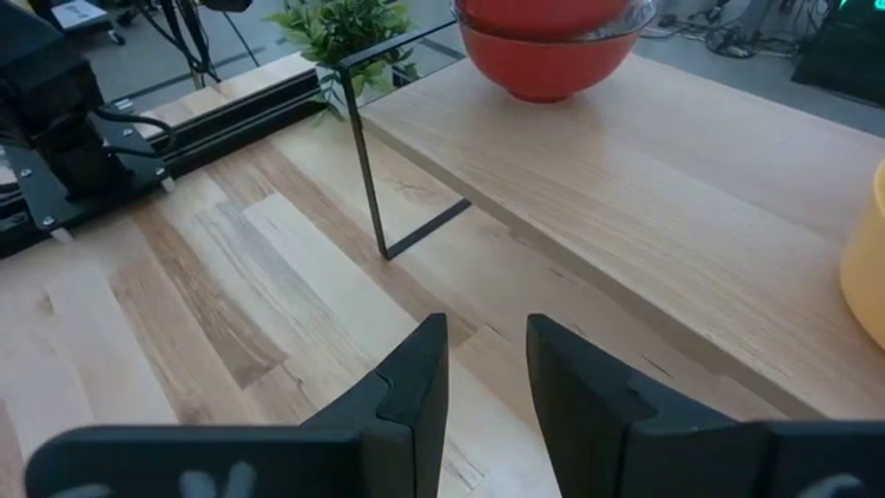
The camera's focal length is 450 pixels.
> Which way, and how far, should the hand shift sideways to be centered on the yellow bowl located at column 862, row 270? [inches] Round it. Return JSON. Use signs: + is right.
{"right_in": 6}
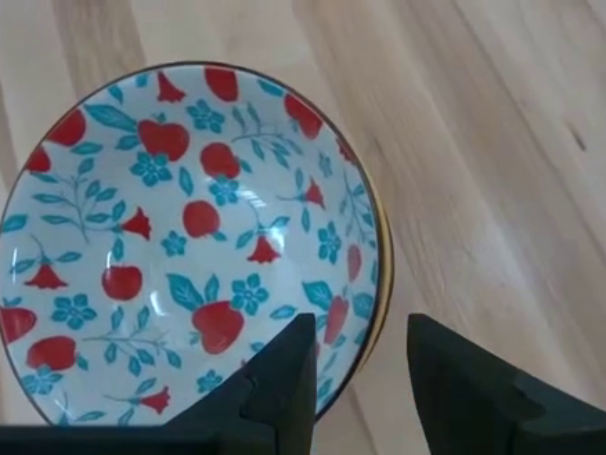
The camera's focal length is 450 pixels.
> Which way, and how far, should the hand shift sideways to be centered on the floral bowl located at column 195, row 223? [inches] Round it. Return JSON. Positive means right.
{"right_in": -2}
